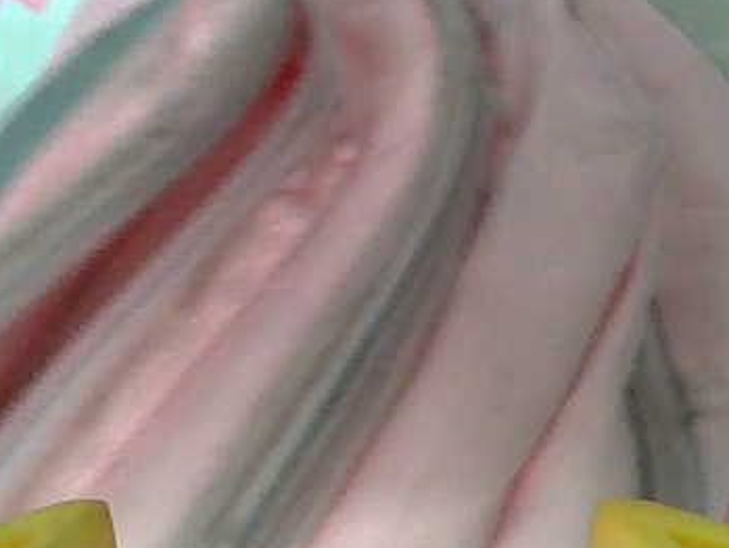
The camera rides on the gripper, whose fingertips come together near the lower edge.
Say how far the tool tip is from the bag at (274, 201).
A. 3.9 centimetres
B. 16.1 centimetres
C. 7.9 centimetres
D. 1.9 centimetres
C. 7.9 centimetres
